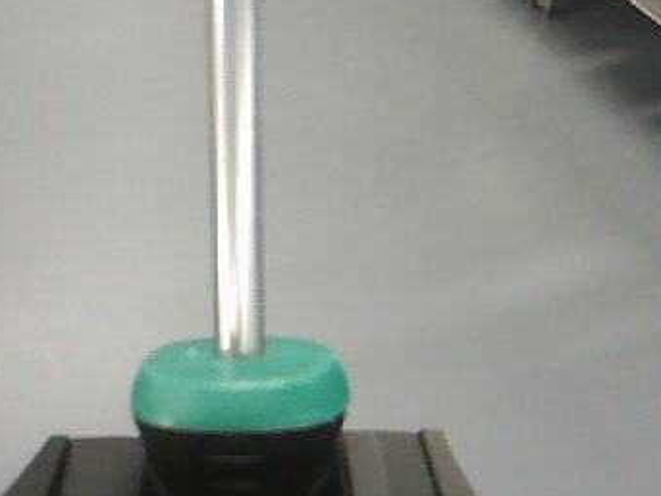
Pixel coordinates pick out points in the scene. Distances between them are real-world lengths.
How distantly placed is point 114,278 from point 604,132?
104.7 centimetres

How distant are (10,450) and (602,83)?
4.751 ft

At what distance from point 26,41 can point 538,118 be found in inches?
41.87

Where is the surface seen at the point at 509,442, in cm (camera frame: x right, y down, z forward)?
(26.3, 28.7, 143.7)

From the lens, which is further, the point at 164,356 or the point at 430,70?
the point at 430,70

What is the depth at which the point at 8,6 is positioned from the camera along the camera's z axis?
2.016 m

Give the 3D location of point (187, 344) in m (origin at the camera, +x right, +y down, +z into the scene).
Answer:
(-0.017, 0.012, 0.113)

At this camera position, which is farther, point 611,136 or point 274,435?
point 611,136

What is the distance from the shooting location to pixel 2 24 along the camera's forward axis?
196.4cm

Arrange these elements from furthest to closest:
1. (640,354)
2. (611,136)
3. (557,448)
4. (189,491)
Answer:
(611,136), (640,354), (557,448), (189,491)

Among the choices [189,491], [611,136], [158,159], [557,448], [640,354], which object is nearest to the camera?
[189,491]

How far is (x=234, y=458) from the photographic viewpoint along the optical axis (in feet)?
0.326

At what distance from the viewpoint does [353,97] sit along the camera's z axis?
199.1cm

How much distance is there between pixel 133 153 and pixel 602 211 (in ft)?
2.855

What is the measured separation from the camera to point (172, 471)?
0.099 meters

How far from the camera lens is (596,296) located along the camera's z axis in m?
1.667

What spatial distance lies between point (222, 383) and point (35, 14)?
2074mm

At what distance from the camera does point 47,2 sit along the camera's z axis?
2052 millimetres

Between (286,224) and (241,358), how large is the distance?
1599 mm

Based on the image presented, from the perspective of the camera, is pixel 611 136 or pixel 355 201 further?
pixel 611 136

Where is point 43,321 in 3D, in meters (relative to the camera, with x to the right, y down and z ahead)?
(-0.440, 0.113, 1.435)

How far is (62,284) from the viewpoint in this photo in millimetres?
1491

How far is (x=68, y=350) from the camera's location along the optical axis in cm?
140.9
